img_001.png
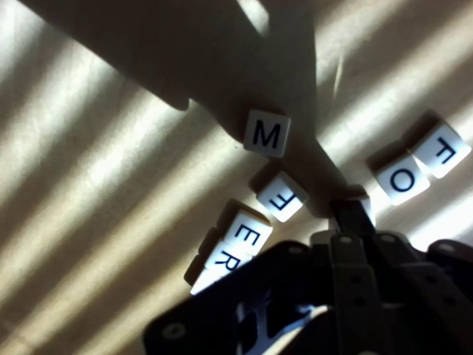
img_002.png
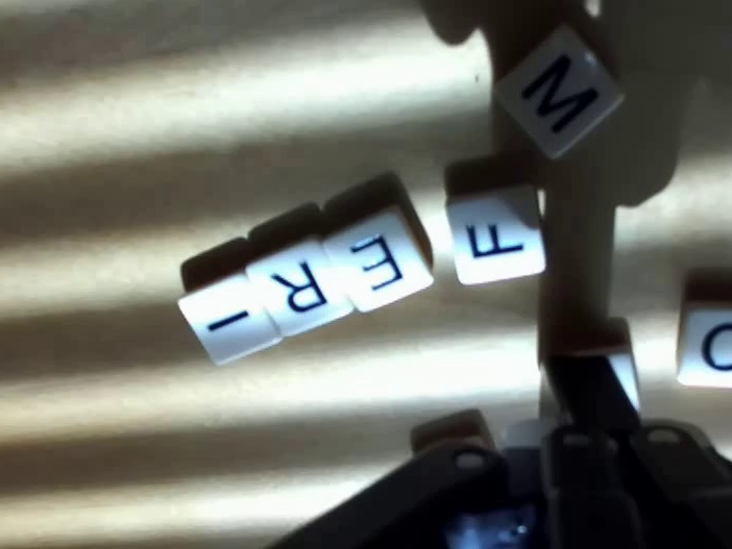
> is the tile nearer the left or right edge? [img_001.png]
right
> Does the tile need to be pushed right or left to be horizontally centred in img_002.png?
left
